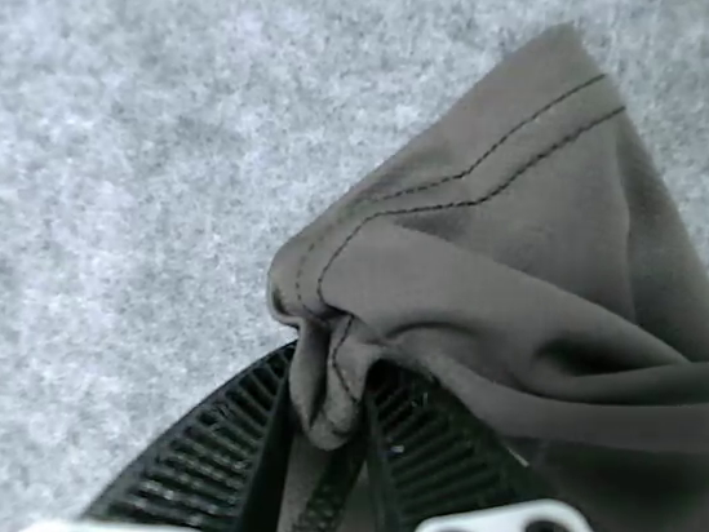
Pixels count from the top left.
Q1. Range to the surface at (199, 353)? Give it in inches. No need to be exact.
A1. It's 4 in away.

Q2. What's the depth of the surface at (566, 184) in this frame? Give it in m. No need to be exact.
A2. 0.11 m, roughly.

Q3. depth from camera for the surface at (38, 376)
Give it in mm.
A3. It's about 113 mm away.

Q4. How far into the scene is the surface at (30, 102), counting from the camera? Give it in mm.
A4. It's about 105 mm away.

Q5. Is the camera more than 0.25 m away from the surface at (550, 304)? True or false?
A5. False.

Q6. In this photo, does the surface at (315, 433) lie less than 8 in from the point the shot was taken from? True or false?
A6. True.

